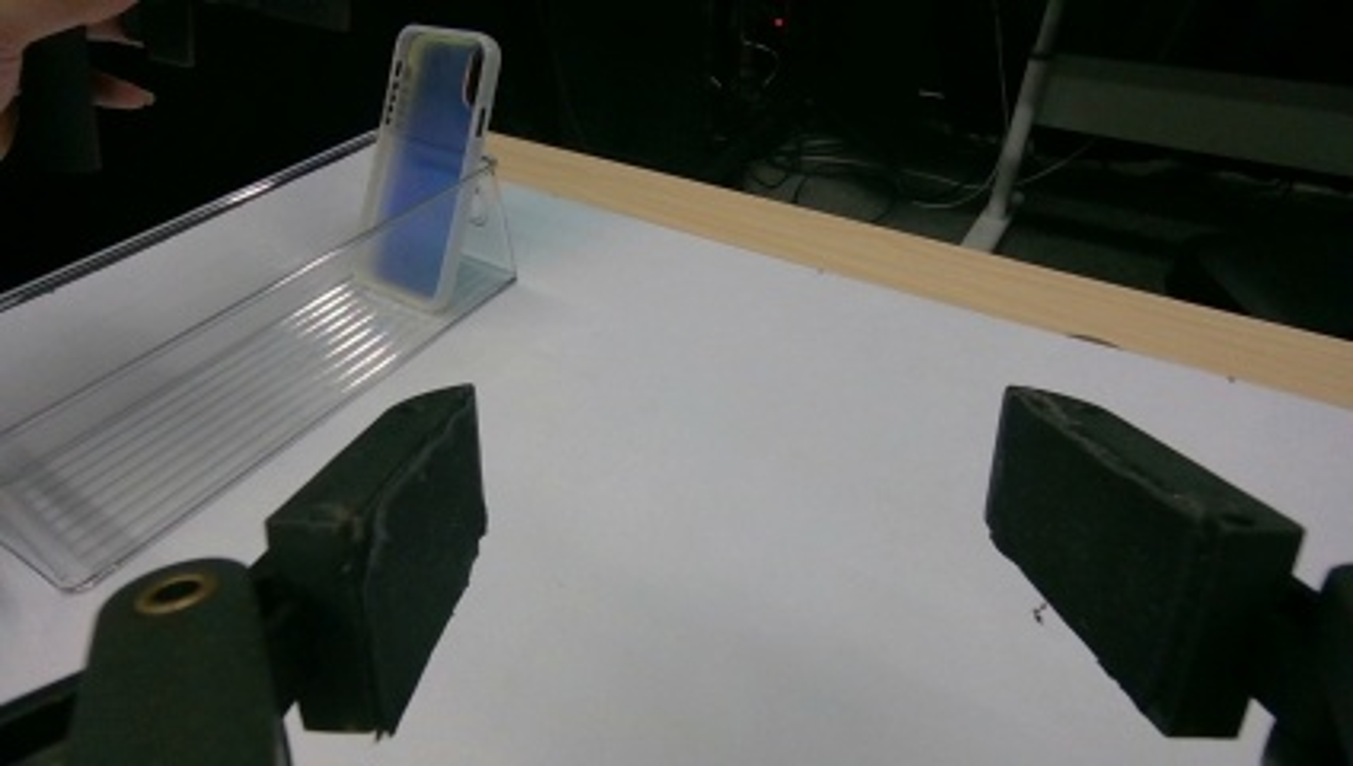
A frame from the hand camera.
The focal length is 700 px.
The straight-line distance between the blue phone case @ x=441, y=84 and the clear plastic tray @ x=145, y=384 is 217 mm.
